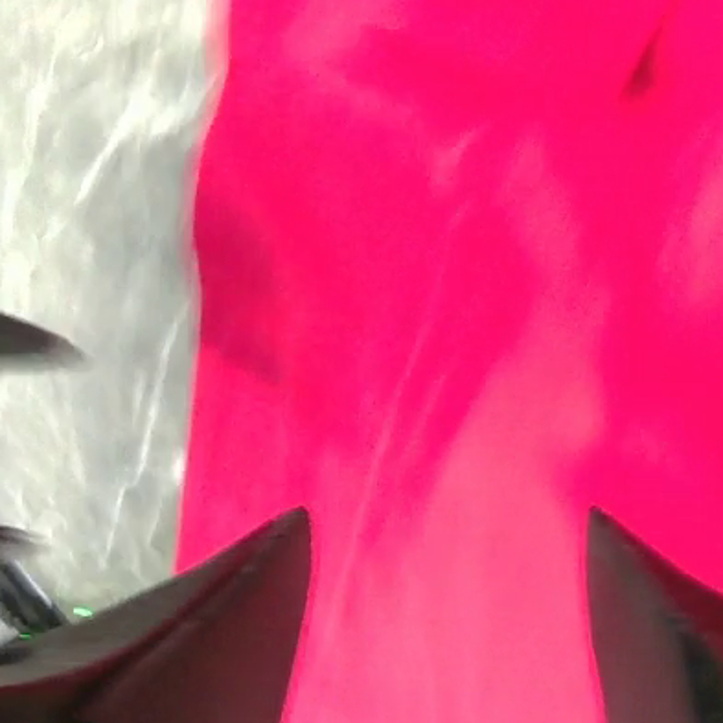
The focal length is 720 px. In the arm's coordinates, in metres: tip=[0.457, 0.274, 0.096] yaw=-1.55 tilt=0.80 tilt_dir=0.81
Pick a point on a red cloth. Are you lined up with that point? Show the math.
Red cloth: at (543, 262)
Going straight down, the gripper lands at: (589, 442)
Error right in the picture ≈ -0.013 m
Error up in the picture ≈ 0.047 m
Picture right, in the arm's axes = (cos(yaw), sin(yaw)) = (cos(-1.55), sin(-1.55)) = (0.021, -1.000)
Picture up, in the arm's axes = (-sin(yaw), cos(yaw)) = (1.000, 0.021)
Move = error right × picture right + error up × picture up = -0.013 × (0.021, -1.000) + 0.047 × (1.000, 0.021) = (0.047, 0.014) m
Target = tip + move = (0.457, 0.274) + (0.047, 0.014) = (0.504, 0.288) m
Length of the move = √(0.047² + 0.014²) = 0.049 m
Lined up (within 0.02 m)? 0.049 ≥ 0.02, so no
